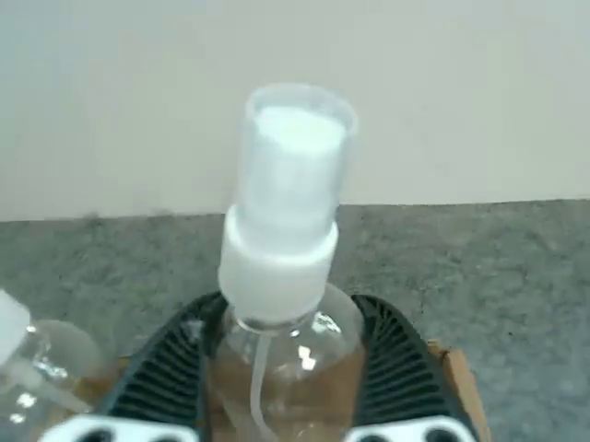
(1) The surface at (112, 149) and the surface at (571, 201): distance in m? Leave out the unit.
Solution: 0.309
(2) How far are the surface at (349, 112) and the surface at (371, 276) from each other in m? Leave out the unit.
Solution: 0.096
(3) Could you tell me how far apart the surface at (79, 196) and the surface at (53, 241) really are in m? Leave out the unit.
Solution: 0.039
